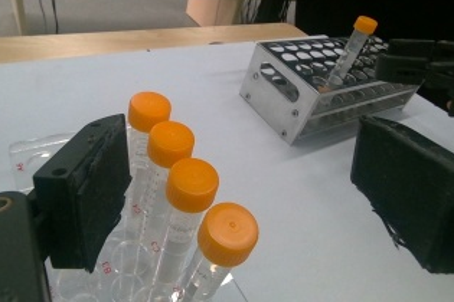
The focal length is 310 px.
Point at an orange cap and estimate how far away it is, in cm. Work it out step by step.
Pixel: (228, 226)
Endpoints: (213, 263), (242, 206)
Apparent size = √((242 − 213)² + (263 − 206)²) = 64 px
Physical size ≈ 2.2 cm
Distance from the camera = focal length × physical size ÷ apparent size = 310 × 2.2 ÷ 64 = 10.7 cm
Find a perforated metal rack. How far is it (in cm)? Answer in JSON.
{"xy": [303, 108], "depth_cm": 32.2}
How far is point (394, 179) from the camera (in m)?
0.090
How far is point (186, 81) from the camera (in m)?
0.403
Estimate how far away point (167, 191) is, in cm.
12.6
